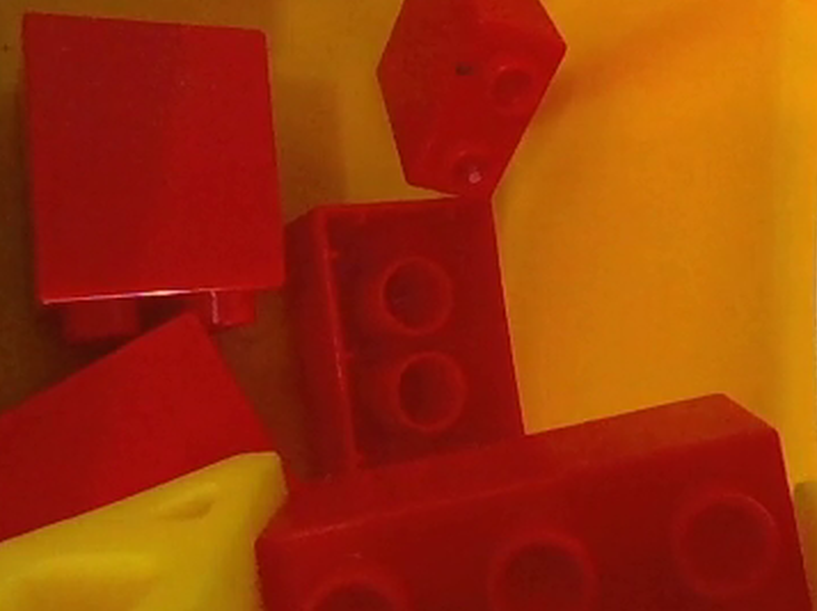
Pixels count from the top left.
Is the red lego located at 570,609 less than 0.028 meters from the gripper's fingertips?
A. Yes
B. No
A
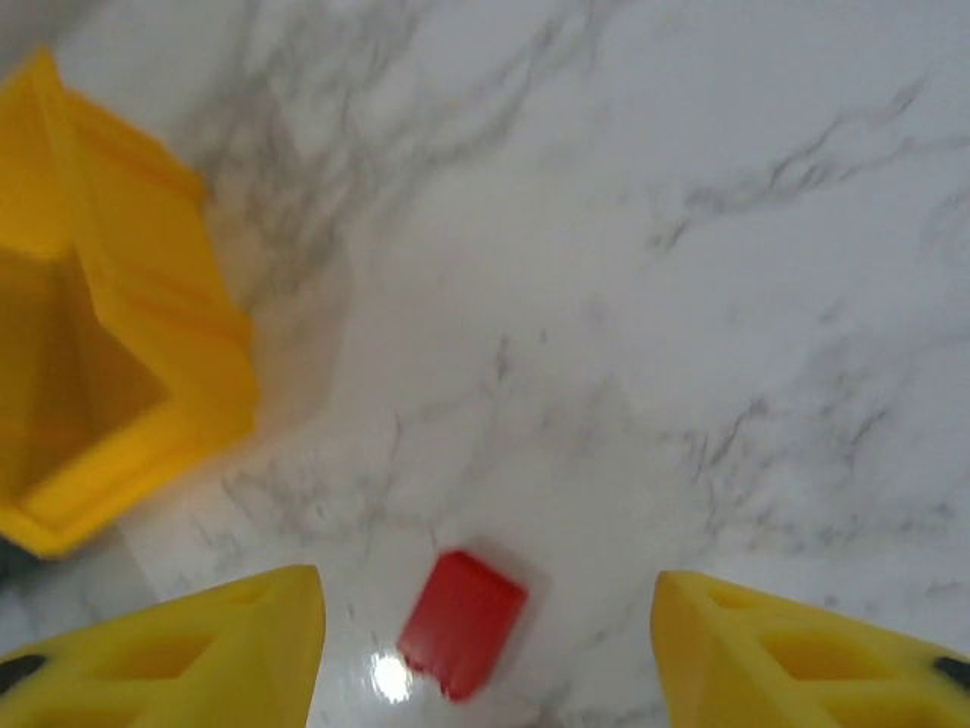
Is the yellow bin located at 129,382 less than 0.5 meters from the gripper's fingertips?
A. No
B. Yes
B
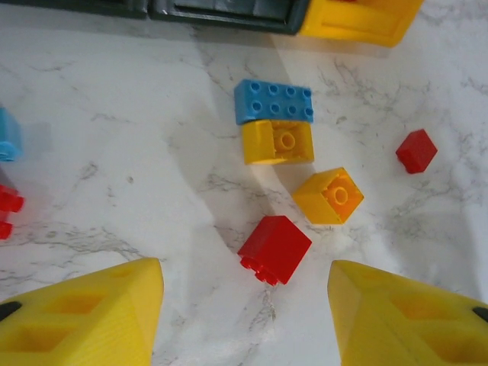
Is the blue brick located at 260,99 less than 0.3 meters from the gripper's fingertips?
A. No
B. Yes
B
